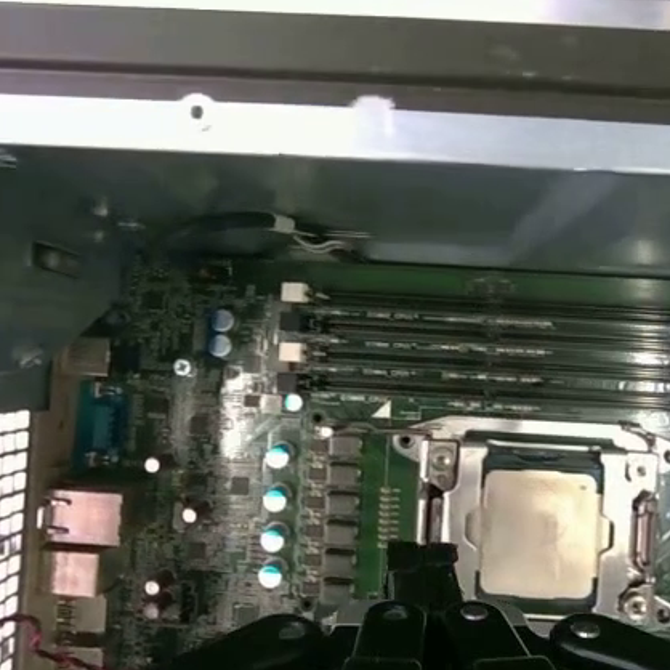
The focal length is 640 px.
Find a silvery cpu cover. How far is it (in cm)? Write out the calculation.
Position in the image: (449, 494)
Opposite edges: (417, 522), (656, 530)
Apparent size = √((656 − 417)² + (530 − 522)²) = 239 px
Physical size ≈ 8.3 cm
Distance from the camera = focal length × physical size ÷ apparent size = 640 × 8.3 ÷ 239 = 22.2 cm
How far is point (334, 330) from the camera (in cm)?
22.7
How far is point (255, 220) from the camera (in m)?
0.179
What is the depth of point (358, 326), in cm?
22.8
